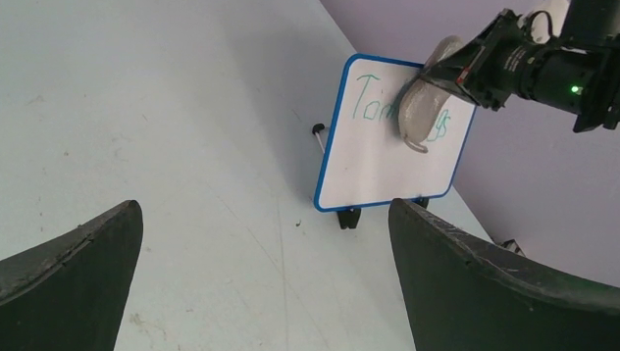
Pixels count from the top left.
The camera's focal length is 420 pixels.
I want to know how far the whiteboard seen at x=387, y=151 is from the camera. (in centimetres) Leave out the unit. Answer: 60.7
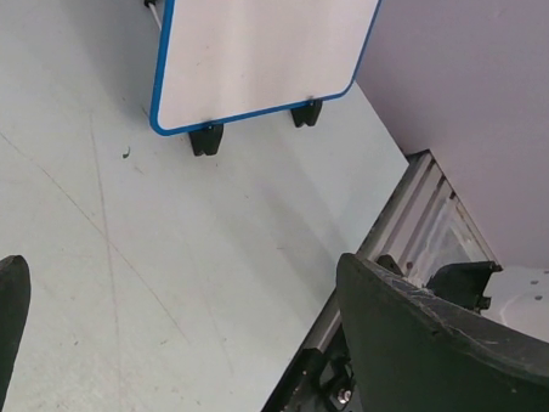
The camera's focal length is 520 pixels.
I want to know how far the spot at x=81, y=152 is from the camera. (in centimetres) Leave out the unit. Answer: 40.5
